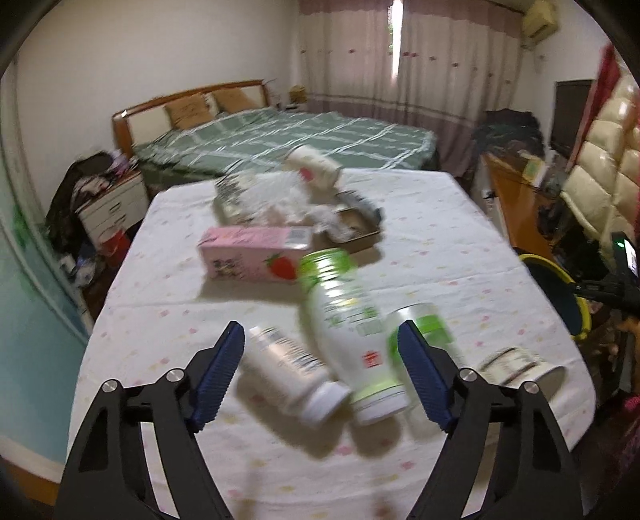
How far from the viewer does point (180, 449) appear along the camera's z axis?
42 mm

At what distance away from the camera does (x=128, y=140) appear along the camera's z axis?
1392 millimetres

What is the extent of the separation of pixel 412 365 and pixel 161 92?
260.5 cm

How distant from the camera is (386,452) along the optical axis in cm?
14.1

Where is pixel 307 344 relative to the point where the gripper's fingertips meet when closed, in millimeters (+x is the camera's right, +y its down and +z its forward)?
(-10, 38, 86)

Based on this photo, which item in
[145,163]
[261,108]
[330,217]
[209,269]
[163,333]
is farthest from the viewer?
[261,108]

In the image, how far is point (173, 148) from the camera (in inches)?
57.20

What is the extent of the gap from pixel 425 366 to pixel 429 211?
0.38 metres

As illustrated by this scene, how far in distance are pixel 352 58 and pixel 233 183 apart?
3147 millimetres

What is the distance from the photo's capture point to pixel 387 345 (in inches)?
6.87

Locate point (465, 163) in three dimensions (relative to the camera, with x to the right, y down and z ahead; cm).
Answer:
(174.2, -119.6, 237.0)

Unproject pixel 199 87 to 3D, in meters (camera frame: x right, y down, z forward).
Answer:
(-1.212, -1.793, 1.798)

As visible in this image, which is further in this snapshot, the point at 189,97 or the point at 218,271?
the point at 189,97

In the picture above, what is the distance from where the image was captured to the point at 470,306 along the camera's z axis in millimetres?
244

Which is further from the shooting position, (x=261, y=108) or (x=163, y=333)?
(x=261, y=108)

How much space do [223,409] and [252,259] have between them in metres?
0.16

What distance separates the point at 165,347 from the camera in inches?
7.98

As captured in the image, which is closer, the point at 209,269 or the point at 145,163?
the point at 209,269

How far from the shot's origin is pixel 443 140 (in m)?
2.38

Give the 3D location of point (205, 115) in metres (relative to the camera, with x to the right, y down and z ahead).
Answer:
(-1.057, -1.390, 1.819)

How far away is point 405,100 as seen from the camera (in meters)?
2.35

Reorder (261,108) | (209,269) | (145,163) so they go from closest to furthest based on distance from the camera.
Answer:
(209,269), (145,163), (261,108)

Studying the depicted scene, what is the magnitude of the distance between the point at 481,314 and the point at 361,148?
1220mm

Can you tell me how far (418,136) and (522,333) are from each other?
1855 millimetres

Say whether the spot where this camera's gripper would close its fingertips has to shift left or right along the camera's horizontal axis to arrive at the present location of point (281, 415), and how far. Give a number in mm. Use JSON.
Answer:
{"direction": "left", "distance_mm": 29}

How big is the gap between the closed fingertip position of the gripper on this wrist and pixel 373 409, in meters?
0.07

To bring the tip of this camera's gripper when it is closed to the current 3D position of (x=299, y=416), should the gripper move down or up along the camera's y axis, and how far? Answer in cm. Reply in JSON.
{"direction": "down", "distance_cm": 7.1}
